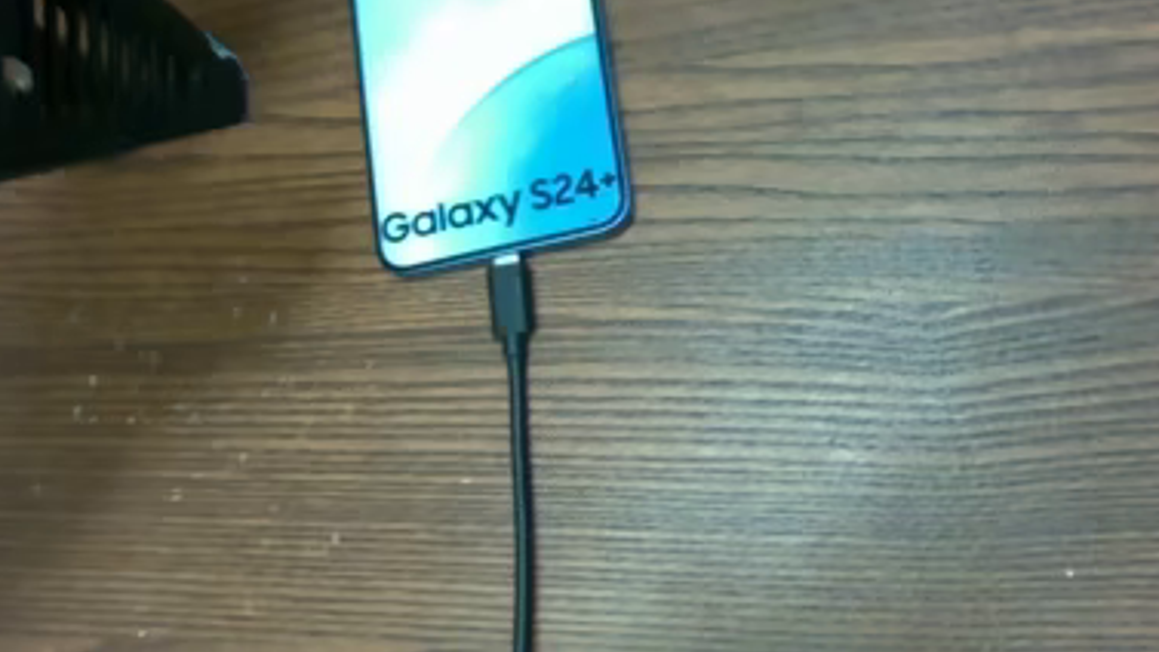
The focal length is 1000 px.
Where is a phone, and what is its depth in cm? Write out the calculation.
Position in the image: (478, 19)
Edges: (357, 56), (604, 30)
Apparent size = sqrt((604 - 357)**2 + (56 - 30)**2) = 248 px
Actual size ~ 7.6 cm
Depth = focal length * actual size / apparent size = 1000 * 7.6 / 248 = 30.6 cm
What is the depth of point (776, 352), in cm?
27.0
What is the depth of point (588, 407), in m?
0.279
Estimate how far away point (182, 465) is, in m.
0.304
